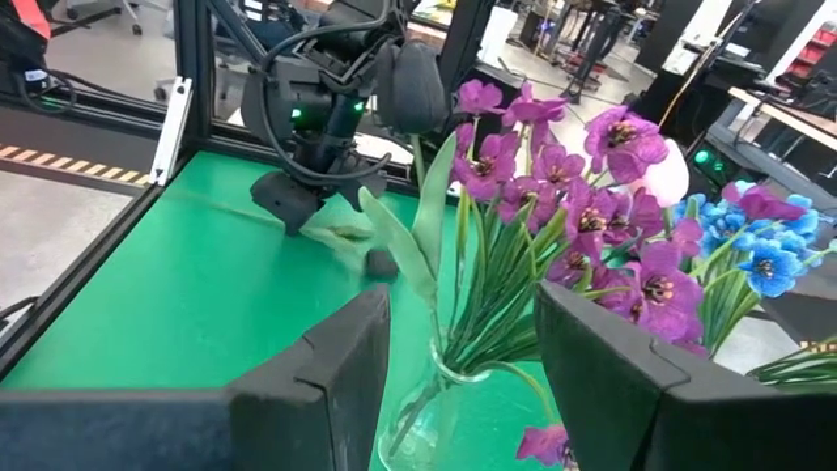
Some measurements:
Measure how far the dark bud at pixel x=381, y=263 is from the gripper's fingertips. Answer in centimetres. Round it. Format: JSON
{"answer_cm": 42}
